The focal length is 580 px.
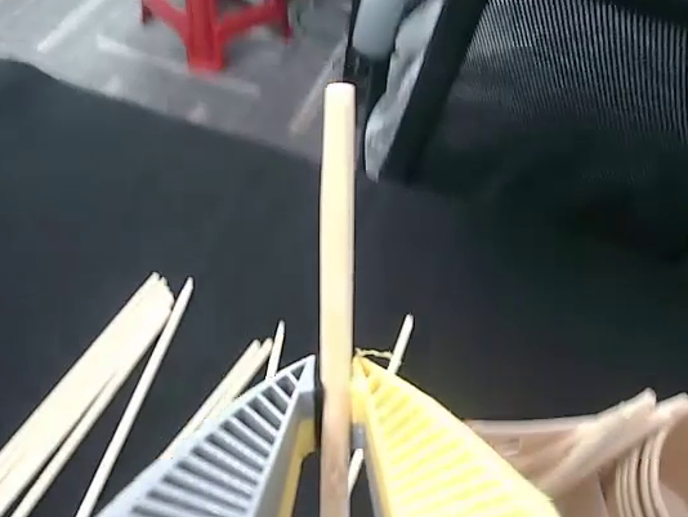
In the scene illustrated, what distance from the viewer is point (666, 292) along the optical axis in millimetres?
489

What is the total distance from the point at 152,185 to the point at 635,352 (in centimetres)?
40.7

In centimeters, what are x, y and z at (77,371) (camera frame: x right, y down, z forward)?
(-17.7, 7.5, 39.3)

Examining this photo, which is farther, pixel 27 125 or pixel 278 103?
pixel 278 103

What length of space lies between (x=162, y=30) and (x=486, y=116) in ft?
4.259

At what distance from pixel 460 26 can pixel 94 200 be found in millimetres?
324

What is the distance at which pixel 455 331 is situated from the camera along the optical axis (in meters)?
0.444

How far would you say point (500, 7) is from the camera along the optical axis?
1.466ft

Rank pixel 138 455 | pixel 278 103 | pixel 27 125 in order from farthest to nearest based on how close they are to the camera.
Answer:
pixel 278 103 > pixel 27 125 > pixel 138 455

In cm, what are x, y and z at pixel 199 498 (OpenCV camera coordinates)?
(-2.1, 3.5, 8.6)

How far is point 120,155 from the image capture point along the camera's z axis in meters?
0.495

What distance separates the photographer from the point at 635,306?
0.478 m

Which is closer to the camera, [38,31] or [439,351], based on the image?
[439,351]

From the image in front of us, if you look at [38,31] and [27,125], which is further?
[38,31]

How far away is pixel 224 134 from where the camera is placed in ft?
1.711

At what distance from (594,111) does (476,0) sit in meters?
0.153

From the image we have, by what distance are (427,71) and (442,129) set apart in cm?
7.1

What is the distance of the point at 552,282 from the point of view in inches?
18.89

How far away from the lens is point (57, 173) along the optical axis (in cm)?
47.8

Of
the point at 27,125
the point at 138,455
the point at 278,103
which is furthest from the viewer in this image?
the point at 278,103

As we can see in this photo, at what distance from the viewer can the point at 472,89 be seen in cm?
53.3

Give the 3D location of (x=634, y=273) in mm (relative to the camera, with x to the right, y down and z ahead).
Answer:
(247, 13, 495)

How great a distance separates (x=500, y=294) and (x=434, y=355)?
8.1 cm
